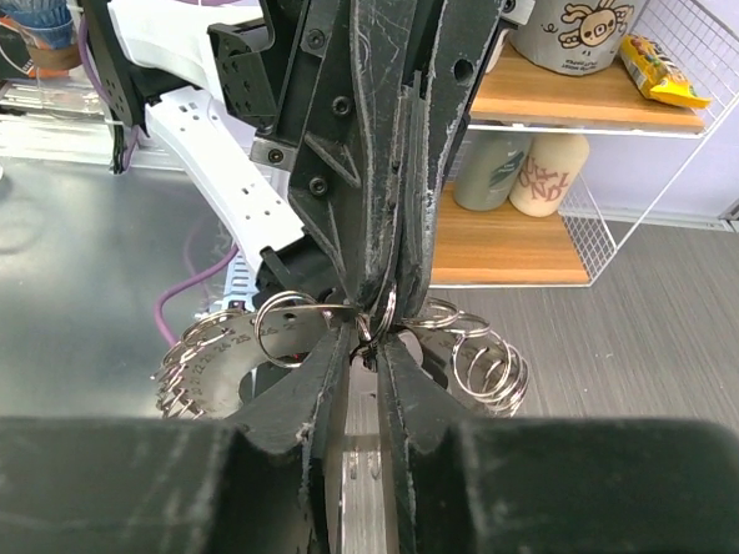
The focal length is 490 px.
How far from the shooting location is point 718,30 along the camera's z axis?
1.710 feet

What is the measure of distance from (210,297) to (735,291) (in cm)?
74.3

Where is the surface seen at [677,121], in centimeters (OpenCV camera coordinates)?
(30.3, -15.3, 47.8)

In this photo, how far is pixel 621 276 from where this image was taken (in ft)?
2.284

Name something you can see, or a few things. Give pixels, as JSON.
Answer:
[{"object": "keyring", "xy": [207, 371]}]

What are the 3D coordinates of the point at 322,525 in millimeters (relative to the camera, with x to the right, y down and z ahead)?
(-8, 42, 82)

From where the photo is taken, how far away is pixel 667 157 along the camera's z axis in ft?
2.417

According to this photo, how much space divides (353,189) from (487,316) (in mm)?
485

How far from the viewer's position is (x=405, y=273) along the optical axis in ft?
0.427

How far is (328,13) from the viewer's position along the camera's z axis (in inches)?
6.54

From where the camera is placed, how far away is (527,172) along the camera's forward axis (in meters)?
0.669

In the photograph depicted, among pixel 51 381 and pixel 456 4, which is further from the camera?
pixel 51 381

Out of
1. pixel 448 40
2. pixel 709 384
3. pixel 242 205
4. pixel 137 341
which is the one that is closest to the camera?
pixel 448 40

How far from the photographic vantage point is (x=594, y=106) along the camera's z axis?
477 mm

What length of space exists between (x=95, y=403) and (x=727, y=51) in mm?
741

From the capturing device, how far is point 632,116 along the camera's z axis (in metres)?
0.474

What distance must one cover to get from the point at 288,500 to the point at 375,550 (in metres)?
0.442

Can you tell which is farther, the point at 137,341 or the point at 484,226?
the point at 484,226
